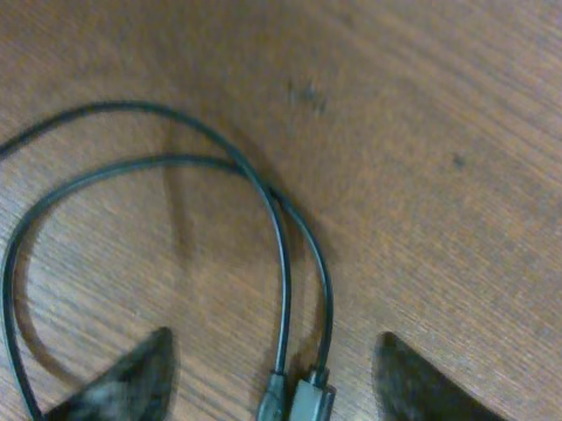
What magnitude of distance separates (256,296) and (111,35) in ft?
0.369

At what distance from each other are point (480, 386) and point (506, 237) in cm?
5.5

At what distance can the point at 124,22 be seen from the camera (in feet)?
0.471

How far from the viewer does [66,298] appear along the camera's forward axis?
133 mm

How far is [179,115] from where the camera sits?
0.464 ft

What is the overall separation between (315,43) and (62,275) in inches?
5.00

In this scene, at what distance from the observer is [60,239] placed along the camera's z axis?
0.444ft

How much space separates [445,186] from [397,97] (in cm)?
3.9

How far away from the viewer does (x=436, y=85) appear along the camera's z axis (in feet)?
0.483

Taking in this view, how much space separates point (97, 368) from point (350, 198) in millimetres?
109

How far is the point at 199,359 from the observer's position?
0.439ft

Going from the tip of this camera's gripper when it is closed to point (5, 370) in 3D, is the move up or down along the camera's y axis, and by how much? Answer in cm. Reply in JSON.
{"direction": "down", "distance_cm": 2.1}

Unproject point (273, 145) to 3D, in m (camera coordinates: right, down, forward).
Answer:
(-0.003, -0.024, 0.142)

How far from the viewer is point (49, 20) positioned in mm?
142

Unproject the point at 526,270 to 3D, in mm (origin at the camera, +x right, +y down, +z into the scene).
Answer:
(92, 23, 142)

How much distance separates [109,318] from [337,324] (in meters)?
0.081

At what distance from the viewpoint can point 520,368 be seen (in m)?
0.139

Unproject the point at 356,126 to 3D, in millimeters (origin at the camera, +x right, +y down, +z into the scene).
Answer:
(29, -32, 144)

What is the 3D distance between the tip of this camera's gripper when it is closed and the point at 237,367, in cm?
4.7

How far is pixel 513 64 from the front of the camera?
0.149 m

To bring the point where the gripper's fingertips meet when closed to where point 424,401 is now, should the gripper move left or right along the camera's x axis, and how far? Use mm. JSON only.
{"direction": "right", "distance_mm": 25}

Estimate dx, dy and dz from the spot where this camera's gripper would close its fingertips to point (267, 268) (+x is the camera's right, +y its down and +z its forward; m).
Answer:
(-0.004, -0.014, 0.043)
